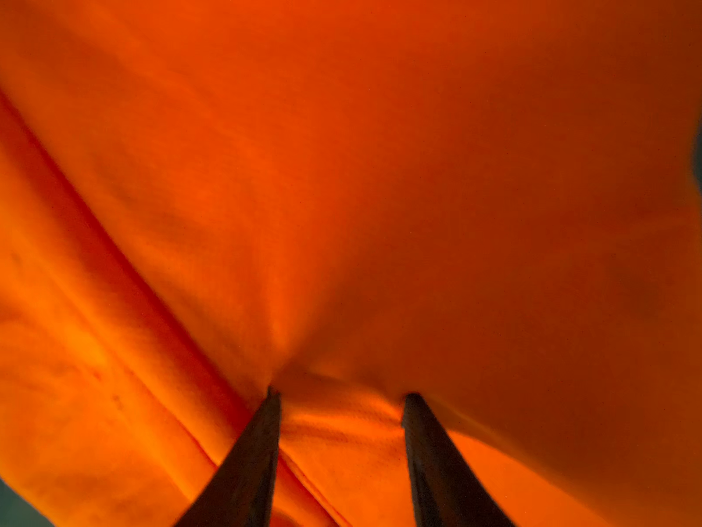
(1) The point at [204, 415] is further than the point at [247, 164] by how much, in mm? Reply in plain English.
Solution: The gap is 24 mm.
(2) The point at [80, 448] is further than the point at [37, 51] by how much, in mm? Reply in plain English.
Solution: The gap is 46 mm.
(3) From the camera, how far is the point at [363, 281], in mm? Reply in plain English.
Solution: That's 86 mm.
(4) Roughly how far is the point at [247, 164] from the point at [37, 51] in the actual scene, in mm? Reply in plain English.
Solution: 49 mm or so.
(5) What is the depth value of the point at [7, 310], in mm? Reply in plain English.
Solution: 85 mm, roughly.
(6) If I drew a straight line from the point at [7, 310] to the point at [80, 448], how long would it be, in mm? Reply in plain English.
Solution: Around 53 mm, point to point.
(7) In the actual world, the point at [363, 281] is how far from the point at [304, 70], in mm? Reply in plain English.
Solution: About 53 mm, straight-line.
